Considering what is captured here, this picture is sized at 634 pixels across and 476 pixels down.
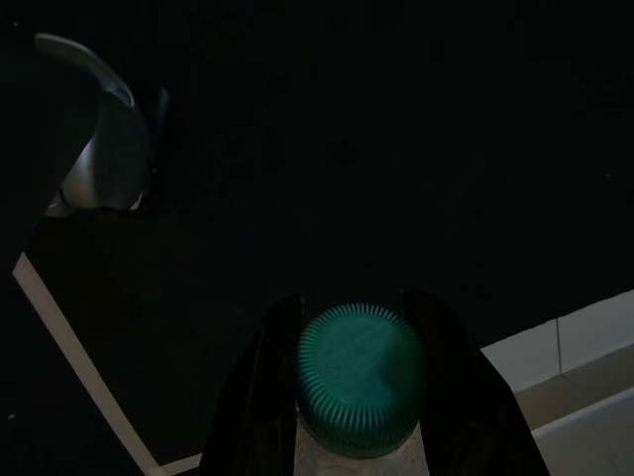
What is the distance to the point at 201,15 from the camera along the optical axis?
47.1 centimetres

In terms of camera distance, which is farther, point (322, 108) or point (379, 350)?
point (322, 108)

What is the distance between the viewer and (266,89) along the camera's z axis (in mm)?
508

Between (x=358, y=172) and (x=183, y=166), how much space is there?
236 mm

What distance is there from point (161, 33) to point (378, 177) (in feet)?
1.083

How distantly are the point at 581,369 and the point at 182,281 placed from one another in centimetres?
72.8

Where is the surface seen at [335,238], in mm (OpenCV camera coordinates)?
(20, 5, 570)

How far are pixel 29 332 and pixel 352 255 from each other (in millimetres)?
468

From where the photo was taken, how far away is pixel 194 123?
0.503 meters

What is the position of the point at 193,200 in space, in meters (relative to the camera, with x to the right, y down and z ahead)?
(-0.172, -0.046, 0.528)

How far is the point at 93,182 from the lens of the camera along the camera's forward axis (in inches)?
10.23

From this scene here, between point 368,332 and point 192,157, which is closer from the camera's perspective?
point 368,332

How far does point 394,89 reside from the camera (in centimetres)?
53.8

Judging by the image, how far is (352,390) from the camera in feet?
0.249

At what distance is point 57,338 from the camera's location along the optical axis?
553 mm

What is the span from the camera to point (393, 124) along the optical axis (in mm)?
547

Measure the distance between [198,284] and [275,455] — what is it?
521mm

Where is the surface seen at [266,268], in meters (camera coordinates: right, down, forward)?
(-0.079, 0.047, 0.568)

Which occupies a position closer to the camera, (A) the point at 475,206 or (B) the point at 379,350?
(B) the point at 379,350

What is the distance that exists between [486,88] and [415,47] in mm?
121

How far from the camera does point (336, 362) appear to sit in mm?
80
